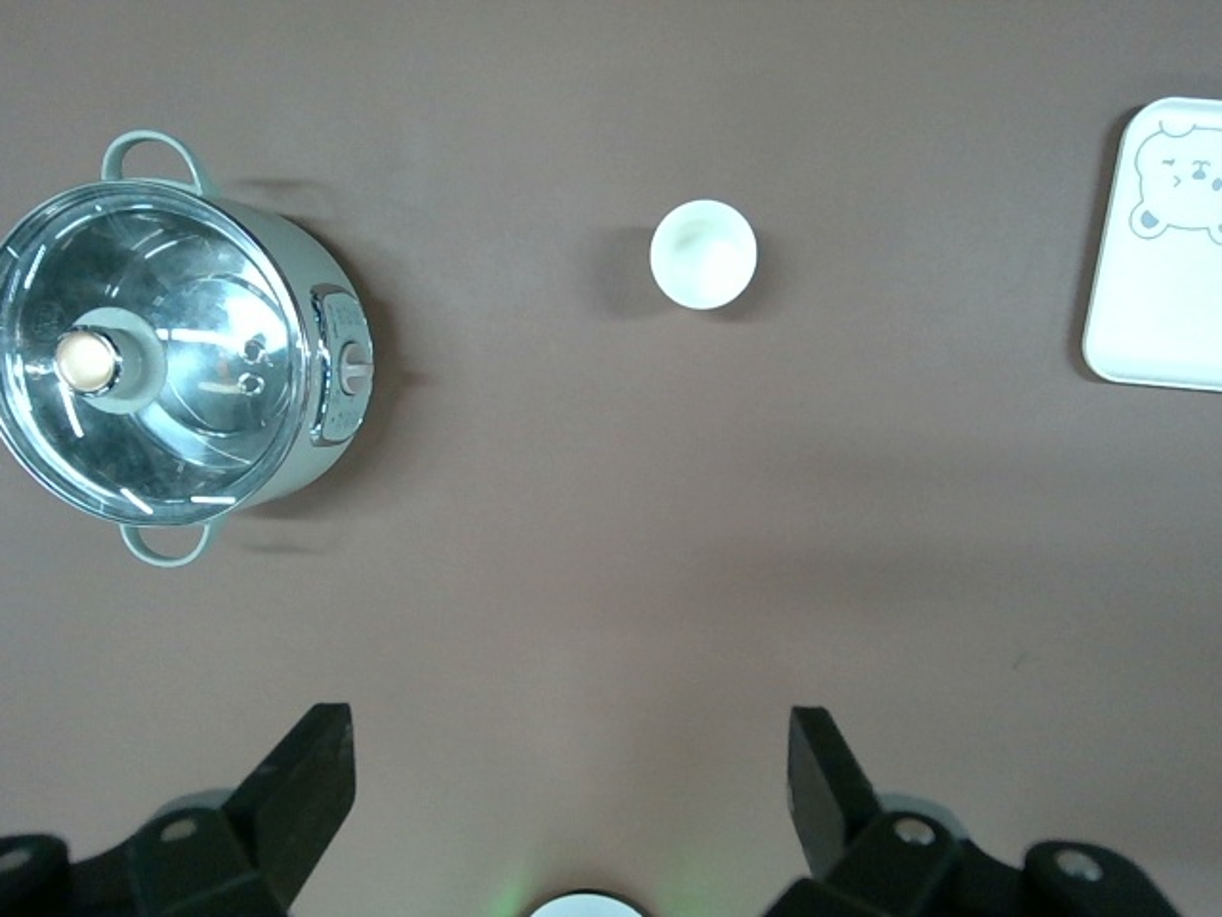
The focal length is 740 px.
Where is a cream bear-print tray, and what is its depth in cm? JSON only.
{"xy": [1156, 297], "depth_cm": 59.5}
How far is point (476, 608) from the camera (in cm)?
67.2
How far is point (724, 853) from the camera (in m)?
0.701
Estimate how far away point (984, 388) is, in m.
0.620
